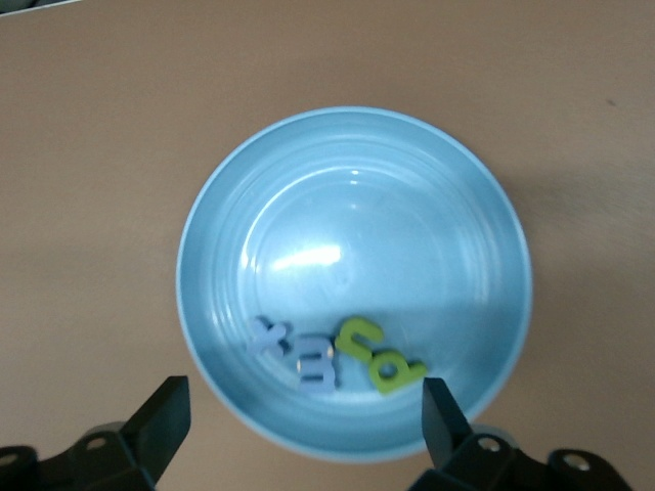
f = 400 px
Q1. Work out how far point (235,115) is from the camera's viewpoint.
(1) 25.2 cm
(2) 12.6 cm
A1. 1

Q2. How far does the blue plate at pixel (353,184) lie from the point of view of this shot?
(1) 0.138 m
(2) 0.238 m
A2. 2

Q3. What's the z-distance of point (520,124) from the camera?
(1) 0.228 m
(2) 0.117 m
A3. 1

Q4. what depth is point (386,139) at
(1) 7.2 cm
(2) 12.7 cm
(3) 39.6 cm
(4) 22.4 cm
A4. 4

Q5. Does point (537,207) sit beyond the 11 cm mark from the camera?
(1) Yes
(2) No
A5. 1

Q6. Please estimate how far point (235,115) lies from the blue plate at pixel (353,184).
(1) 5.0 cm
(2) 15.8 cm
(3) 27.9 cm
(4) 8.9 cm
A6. 4

